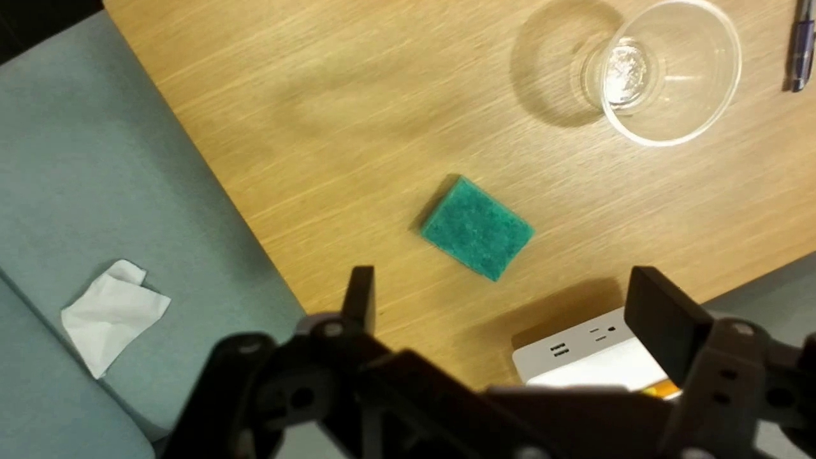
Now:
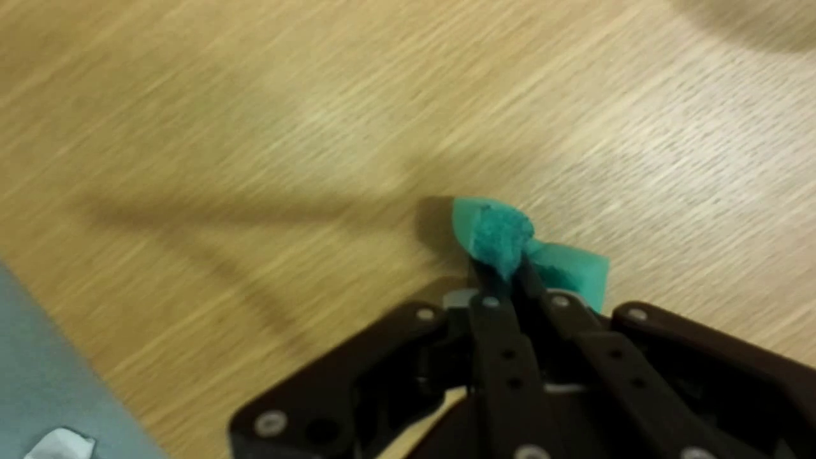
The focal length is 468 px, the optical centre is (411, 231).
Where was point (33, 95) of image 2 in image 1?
[231, 90]
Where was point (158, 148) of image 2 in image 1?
[284, 123]
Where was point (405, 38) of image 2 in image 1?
[400, 93]
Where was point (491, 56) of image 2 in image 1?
[436, 107]
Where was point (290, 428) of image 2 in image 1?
on the gripper
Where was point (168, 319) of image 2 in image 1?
[278, 198]
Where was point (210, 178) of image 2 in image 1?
[306, 139]
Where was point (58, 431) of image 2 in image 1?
[123, 262]
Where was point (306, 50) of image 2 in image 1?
[357, 90]
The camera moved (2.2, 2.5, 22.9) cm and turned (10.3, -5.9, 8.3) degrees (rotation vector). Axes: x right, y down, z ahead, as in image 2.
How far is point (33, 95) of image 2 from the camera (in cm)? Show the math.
Match in image 1: (231, 90)
Lens distortion: small
Corrected for the turn = (231, 90) rotated by (-10.3, 5.9, -8.3) degrees = (278, 203)
Parallax in x = 278 - 33 = 245 px
Pixels from centre = 278 - 411 = -133 px
Depth = (focal length * move right - pixels from centre * move ahead) / parallax = (468 * 2.2 - (-133) * 22.9) / 245 = (1029.6 - (-3045.7)) / 245 = 4075.3 / 245 = 16.6 cm
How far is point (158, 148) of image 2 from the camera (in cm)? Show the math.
Match in image 1: (284, 123)
Lens distortion: small
Corrected for the turn = (284, 123) rotated by (-10.3, 5.9, -8.3) degrees = (329, 225)
Parallax in x = 329 - 158 = 171 px
Pixels from centre = 329 - 411 = -82 px
Depth = (focal length * move right - pixels from centre * move ahead) / parallax = (468 * 2.2 - (-82) * 22.9) / 171 = (1029.6 - (-1877.8)) / 171 = 2907.4 / 171 = 17.0 cm
